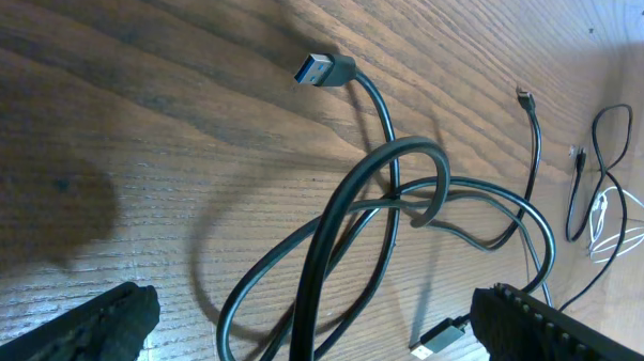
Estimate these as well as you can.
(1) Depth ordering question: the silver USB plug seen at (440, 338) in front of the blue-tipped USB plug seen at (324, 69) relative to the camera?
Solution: No
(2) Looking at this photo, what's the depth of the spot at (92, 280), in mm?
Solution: I'd say 108 millimetres.
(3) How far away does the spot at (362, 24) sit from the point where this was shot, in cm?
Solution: Looks like 17.2 centimetres.
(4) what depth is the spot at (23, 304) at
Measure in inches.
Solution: 3.8 inches or so.
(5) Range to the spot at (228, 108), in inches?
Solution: 5.2 inches or so.
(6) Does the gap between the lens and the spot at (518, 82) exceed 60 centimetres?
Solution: No
